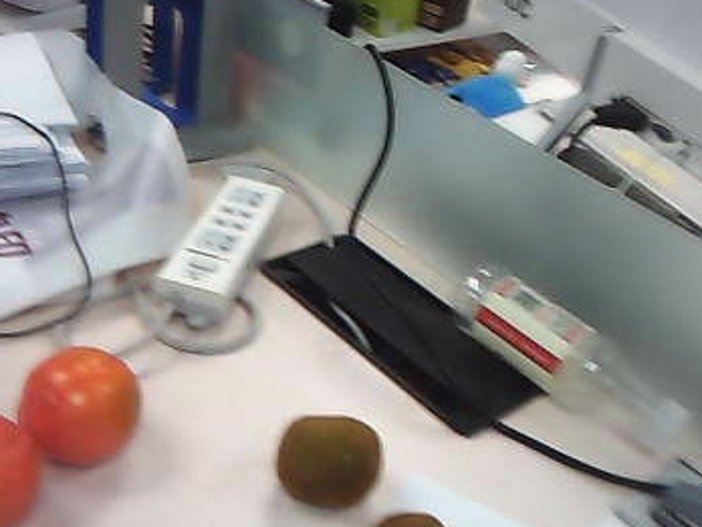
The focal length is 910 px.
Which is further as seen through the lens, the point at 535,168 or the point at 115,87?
the point at 115,87

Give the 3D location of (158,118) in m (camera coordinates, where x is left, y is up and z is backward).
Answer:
(0.175, 0.132, -0.847)

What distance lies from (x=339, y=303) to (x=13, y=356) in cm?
26.2

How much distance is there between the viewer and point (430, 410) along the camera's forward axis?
2.329ft

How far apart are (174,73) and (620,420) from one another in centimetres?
59.6

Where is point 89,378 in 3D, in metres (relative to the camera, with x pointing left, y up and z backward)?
(0.165, -0.073, -0.586)

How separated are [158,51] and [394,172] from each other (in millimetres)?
318

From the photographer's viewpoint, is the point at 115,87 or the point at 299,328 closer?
the point at 299,328

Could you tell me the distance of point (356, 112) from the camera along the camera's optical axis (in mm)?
898

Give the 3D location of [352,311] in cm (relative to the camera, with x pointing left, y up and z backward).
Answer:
(-0.1, -4.1, -78.2)

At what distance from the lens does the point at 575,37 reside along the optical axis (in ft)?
3.02

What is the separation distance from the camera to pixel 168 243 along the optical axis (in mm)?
790

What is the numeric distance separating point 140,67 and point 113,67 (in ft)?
0.10

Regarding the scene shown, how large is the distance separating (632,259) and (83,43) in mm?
613

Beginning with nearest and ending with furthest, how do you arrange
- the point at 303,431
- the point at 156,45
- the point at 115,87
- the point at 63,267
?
the point at 303,431, the point at 63,267, the point at 115,87, the point at 156,45

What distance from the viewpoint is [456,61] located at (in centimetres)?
119.7

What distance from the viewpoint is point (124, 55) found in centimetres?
92.4

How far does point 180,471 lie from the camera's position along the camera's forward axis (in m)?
0.62

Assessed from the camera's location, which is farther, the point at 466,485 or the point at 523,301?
the point at 523,301

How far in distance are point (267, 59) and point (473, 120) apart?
0.29 m

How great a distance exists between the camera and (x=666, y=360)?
707 mm

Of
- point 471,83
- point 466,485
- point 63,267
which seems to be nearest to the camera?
point 466,485

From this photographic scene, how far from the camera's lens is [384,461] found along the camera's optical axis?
659 millimetres
